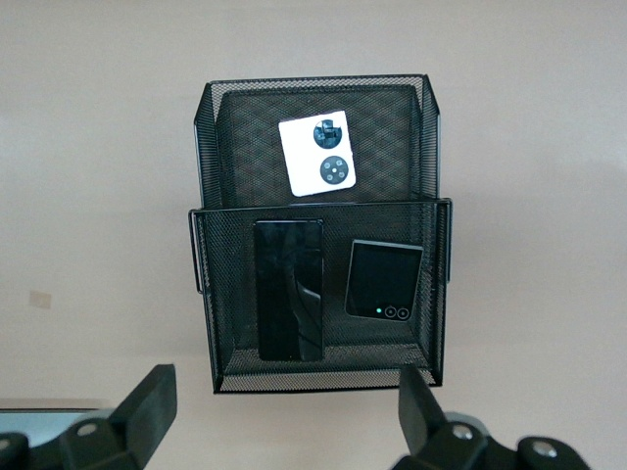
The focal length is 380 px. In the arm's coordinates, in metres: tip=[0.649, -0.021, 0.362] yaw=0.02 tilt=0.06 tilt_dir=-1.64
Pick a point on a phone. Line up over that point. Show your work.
Phone: at (288, 245)
Going straight down, the gripper lands at: (304, 256)
Offset right in the image ≈ -0.016 m
Offset up in the image ≈ 0.012 m
Image right, in the arm's axes = (cos(yaw), sin(yaw)) = (cos(0.02), sin(0.02)) = (1.000, 0.020)
Image up, in the arm's axes = (-sin(yaw), cos(yaw)) = (-0.020, 1.000)
Move = offset right × image right + offset up × image up = -0.016 × (1.000, 0.020) + 0.012 × (-0.020, 1.000) = (-0.016, 0.012) m
New position = tip + move = (0.649, -0.021) + (-0.016, 0.012) = (0.633, -0.009) m
Length of the move = √((-0.016)² + 0.012²) = 0.02000 m
Lined up before moving (within 0.02 m)? 0.02000 ≥ 0.02, so no
